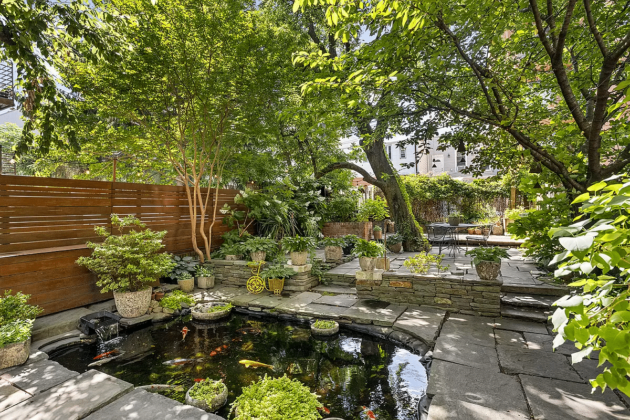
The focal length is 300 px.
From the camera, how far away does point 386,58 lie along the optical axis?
3.15 metres

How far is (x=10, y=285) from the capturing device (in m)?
4.04

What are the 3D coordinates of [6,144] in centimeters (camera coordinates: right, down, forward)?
(-1683, -357, 1634)

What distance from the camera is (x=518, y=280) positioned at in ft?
16.9

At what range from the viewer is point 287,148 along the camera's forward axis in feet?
29.3

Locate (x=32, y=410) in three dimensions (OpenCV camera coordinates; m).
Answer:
(-2.21, 1.57, 2.34)

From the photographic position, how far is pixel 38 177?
14.8ft

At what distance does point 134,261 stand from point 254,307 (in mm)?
1988

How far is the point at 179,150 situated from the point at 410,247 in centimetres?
699

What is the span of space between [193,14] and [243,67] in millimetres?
1159

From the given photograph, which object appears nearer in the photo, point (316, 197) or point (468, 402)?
point (468, 402)

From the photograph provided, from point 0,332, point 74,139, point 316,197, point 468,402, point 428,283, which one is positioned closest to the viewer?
point 468,402

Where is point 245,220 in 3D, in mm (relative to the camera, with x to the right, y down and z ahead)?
(-1804, 266, 7770)

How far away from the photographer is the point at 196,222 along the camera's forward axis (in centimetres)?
685

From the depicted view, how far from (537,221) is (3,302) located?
616cm

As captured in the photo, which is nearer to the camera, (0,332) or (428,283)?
(0,332)

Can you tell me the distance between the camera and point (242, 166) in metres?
7.93

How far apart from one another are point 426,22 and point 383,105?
1.85 metres

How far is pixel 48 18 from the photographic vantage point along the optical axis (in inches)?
137

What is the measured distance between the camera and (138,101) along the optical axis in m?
5.45

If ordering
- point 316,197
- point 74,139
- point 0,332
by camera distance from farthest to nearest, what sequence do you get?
point 316,197, point 74,139, point 0,332

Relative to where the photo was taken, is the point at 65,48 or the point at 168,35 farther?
the point at 168,35

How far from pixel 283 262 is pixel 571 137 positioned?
15.6 feet
